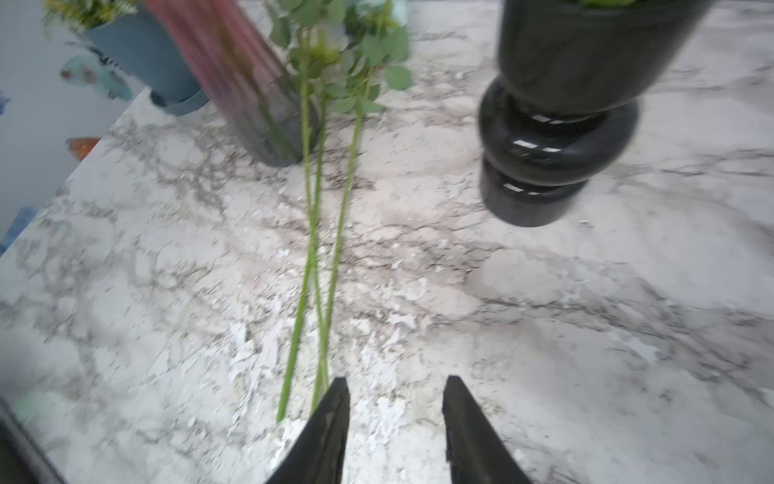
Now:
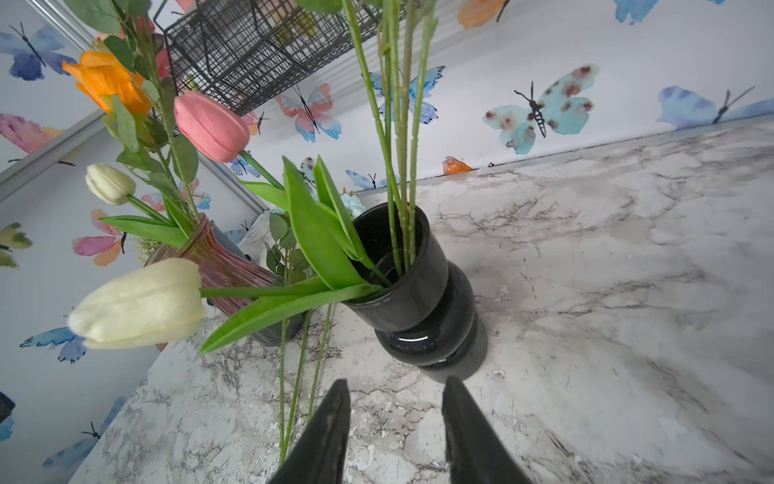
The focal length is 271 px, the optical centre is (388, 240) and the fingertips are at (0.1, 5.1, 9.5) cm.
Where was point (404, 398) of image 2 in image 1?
[464, 237]
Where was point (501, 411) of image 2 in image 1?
[586, 258]
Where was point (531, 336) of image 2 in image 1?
[627, 190]
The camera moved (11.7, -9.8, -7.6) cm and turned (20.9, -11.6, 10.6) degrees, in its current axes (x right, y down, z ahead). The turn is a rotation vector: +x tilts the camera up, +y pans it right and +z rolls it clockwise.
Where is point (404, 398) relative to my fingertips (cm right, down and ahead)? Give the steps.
Same point in image 1: (464, 237)
Lens distortion: small
Corrected for the turn = (464, 237) rotated by (-20.9, 11.6, -10.6) degrees = (542, 322)
Parallax in x = 542 - 404 = 138 px
Pixels from centre = 542 - 388 = 154 px
Depth = (focal length * move right - pixels from centre * move ahead) / parallax = (271 * 11.7 - 154 * (-7.6)) / 138 = (3170.7 - (-1170.4)) / 138 = 4341.1 / 138 = 31.5 cm
Right of the camera: about 1.8 cm
Down from the camera: about 17.2 cm
Offset = (right, down, depth) - fingertips = (1.8, 17.2, 31.5) - (0.1, 5.1, 9.5) = (1.7, 12.1, 22.0) cm
Would the fingertips close on that exact spot? no
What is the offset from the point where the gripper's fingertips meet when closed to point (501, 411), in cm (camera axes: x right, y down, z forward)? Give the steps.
Same point in image 1: (586, 258)
Lens distortion: small
Corrected for the turn = (586, 258) rotated by (-20.9, 11.6, -10.6) degrees = (719, 324)
Parallax in x = 719 - 501 = 218 px
Pixels from centre = 719 - 388 = 331 px
Depth = (focal length * move right - pixels from centre * move ahead) / parallax = (271 * 11.7 - 331 * (-7.6)) / 218 = (3170.7 - (-2515.6)) / 218 = 5686.3 / 218 = 26.1 cm
Right of the camera: about 10.9 cm
Down from the camera: about 15.4 cm
Offset = (right, down, depth) - fingertips = (10.9, 15.4, 26.1) - (0.1, 5.1, 9.5) = (10.8, 10.3, 16.6) cm
Would the fingertips close on that exact spot? no
